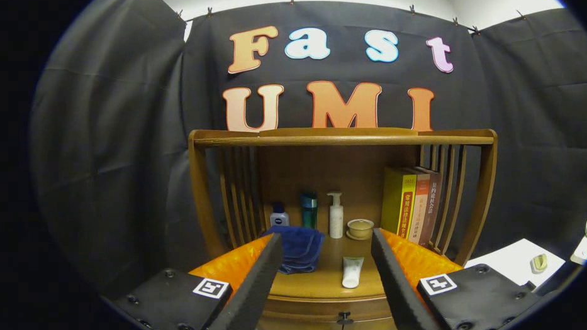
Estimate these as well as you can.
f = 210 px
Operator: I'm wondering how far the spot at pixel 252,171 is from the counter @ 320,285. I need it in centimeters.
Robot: 45.8 centimeters
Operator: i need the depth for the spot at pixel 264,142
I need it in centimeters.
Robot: 33.0 centimeters
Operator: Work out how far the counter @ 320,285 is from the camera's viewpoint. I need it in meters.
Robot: 0.435 meters
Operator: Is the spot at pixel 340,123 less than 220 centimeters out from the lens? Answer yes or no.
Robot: yes
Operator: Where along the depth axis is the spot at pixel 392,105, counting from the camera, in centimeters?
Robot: 99.2 centimeters
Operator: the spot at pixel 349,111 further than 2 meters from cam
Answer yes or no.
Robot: no
